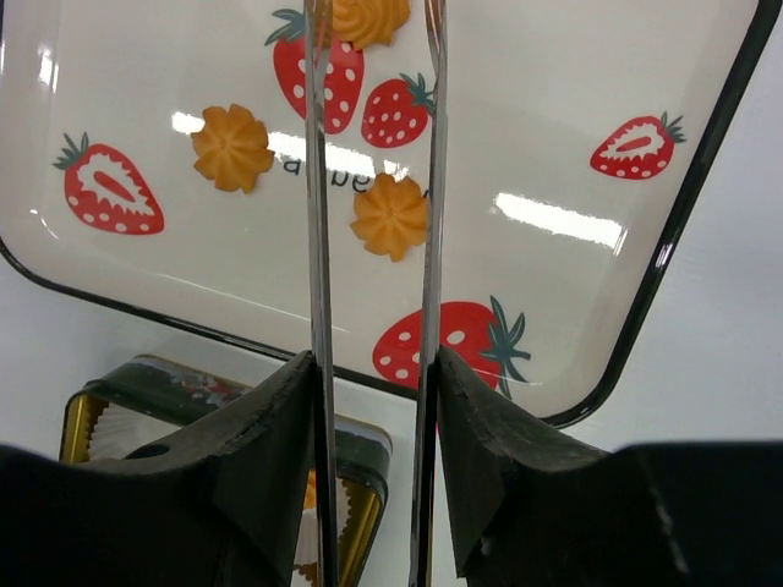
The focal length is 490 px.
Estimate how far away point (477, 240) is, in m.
0.257
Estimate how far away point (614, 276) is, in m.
0.254
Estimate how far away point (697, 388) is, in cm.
26.8
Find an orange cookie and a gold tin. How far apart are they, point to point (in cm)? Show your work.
Orange cookie: pixel (233, 141), depth ~ 25.2 cm
Gold tin: pixel (113, 427), depth ~ 27.6 cm
Difference across the image ~ 17.5 cm
Depth difference = 27.6 - 25.2 = 2.4 cm
Total distance = sqrt(difference across the image**2 + depth difference**2) = sqrt(17.5**2 + 2.4**2) = 17.7 cm
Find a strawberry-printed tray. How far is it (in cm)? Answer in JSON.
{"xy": [591, 109], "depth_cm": 23.7}
